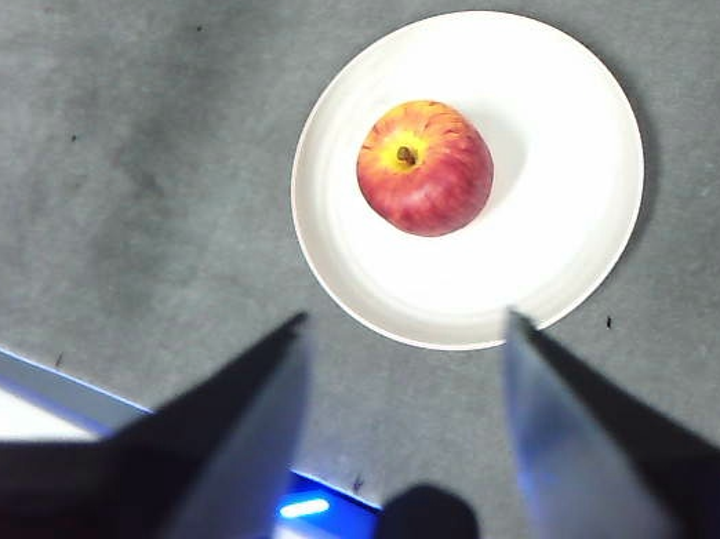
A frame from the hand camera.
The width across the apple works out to 2.9 inches.
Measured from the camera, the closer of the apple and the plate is the apple.
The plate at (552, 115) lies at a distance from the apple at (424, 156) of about 3.9 inches.
